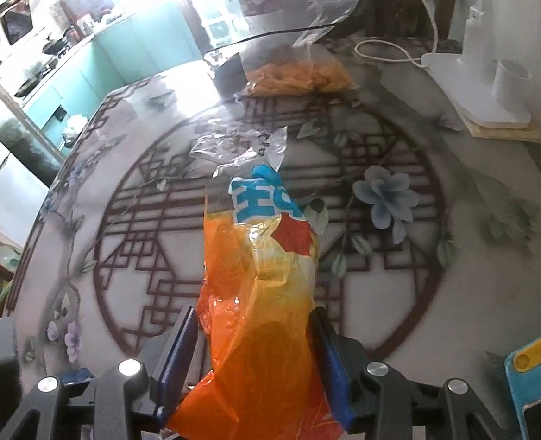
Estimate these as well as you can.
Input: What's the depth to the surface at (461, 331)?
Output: ~0.191 metres
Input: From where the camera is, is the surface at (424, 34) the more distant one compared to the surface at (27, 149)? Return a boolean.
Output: false
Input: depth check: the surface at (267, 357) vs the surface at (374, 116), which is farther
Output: the surface at (374, 116)
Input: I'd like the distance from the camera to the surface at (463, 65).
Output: ~0.352 metres
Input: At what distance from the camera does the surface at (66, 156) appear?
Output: ~1.546 metres
